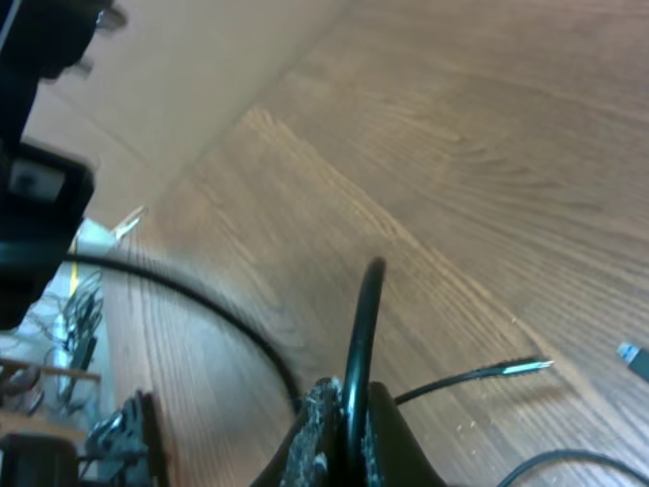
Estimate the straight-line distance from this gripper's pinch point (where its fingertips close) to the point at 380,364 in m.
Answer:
0.32

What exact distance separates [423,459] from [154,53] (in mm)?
832

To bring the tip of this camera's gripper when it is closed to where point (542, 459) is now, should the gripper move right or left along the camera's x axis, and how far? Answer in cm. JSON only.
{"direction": "right", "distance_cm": 14.1}

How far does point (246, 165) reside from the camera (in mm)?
750

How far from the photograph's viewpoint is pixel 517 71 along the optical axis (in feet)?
1.63

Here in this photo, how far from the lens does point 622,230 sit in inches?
13.07

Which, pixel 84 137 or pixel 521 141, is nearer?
pixel 521 141

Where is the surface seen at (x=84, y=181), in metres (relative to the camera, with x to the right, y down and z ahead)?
(-0.087, -0.023, 0.168)

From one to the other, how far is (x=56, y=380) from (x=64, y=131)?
6.590ft

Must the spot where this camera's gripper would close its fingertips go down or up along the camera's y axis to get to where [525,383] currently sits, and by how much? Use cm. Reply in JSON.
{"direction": "down", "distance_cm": 7.1}

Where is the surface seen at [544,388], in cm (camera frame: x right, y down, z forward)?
(16.2, 10.7, 30.9)

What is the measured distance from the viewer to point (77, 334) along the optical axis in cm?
274.9

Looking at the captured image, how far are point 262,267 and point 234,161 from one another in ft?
0.91

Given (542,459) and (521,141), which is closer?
(542,459)

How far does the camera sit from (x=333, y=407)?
3.07 inches

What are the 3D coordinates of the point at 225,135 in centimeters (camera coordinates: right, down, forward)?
(-18.8, -20.7, 86.0)

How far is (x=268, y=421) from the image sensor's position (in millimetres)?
441

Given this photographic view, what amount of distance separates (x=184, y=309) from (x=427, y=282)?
0.36 metres

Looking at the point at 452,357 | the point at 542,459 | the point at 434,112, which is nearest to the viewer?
the point at 542,459

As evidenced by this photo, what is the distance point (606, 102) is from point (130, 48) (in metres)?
0.70

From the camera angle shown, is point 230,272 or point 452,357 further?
point 230,272

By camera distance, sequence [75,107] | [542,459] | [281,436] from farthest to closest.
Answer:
1. [75,107]
2. [281,436]
3. [542,459]

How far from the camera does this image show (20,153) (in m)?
0.16

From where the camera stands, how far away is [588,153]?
0.39 meters

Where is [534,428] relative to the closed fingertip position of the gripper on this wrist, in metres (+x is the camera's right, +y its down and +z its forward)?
(0.142, 0.097, 0.204)

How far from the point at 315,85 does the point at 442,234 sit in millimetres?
442

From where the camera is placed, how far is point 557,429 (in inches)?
11.44
